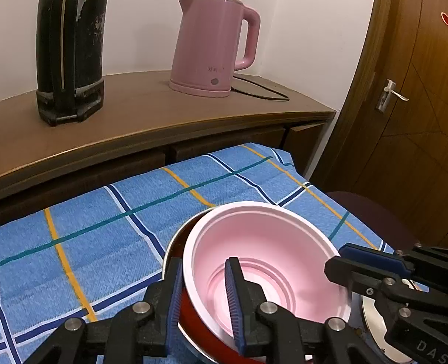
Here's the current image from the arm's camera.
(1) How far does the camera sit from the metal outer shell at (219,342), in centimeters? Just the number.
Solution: 8.9
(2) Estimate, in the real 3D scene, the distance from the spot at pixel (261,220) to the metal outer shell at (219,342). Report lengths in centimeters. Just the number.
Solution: 9.9
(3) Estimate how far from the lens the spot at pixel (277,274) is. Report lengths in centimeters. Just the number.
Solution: 17.1
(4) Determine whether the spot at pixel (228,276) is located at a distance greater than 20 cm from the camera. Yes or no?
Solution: No
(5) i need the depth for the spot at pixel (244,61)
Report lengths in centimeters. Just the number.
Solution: 49.3
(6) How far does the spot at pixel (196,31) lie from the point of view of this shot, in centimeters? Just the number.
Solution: 37.6
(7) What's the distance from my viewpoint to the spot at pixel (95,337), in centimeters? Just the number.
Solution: 5.6
